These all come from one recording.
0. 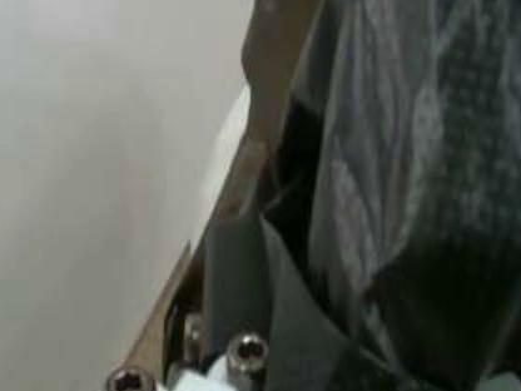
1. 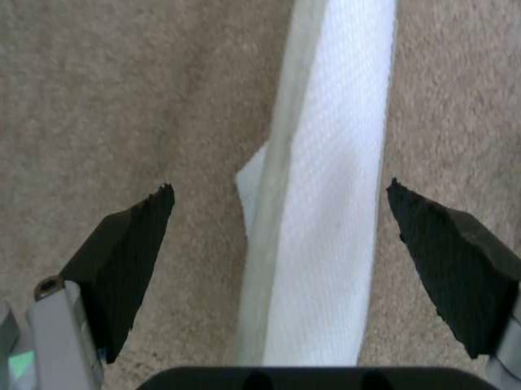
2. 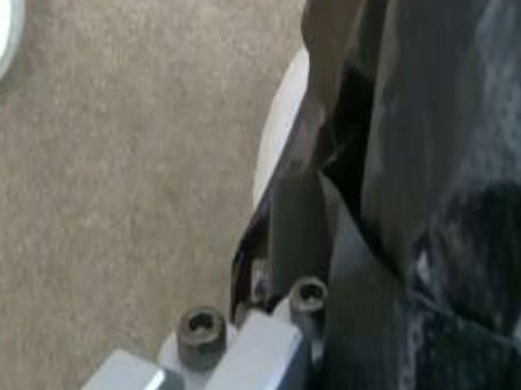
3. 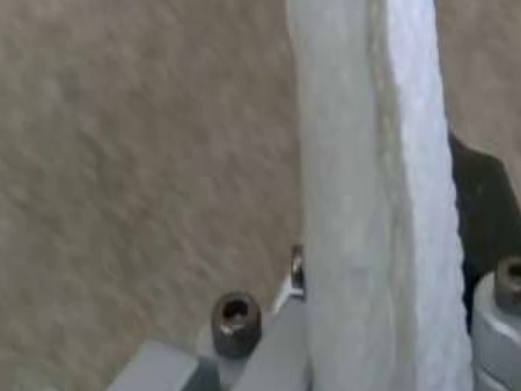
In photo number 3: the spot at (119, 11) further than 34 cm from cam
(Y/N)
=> N
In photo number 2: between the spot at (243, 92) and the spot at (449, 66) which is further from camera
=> spot at (243, 92)
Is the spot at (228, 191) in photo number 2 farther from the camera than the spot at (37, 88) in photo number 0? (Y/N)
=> Y
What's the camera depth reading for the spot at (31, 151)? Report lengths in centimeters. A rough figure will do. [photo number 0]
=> 35
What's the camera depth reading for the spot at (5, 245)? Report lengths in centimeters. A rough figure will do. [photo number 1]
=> 16
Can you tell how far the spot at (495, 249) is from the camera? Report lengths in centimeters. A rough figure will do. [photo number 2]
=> 7
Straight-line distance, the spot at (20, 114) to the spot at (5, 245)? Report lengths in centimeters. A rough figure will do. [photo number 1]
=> 6
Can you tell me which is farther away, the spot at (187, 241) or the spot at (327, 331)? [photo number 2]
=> spot at (187, 241)
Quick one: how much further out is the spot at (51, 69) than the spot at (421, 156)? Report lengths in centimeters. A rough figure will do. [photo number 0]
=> 27
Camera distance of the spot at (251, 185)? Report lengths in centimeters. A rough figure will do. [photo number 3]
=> 14
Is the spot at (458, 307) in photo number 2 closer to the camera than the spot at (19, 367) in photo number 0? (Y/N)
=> Y
